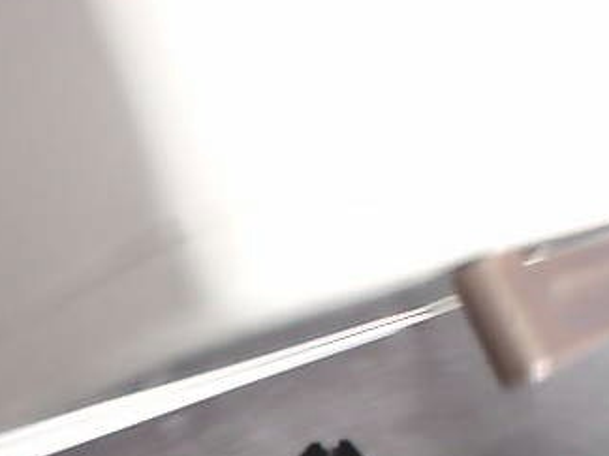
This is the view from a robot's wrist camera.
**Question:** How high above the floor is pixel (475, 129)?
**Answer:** Its height is 0.213 meters.

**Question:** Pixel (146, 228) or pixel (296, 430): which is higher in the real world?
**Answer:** It's pixel (146, 228).

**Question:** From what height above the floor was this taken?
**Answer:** The camera is at 0.276 meters.

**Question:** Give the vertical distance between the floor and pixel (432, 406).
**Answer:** Its height is 0.000 meters.

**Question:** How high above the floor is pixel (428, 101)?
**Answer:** It's 0.214 meters up.

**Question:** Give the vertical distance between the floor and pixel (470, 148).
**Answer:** It's 0.212 meters up.

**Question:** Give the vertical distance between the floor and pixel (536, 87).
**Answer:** It's 0.215 meters up.

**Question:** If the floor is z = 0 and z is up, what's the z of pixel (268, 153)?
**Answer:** Its height is 0.210 meters.

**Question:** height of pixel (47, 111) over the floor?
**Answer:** It's 0.189 meters up.

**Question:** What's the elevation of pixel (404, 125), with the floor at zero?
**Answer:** Its height is 0.212 meters.

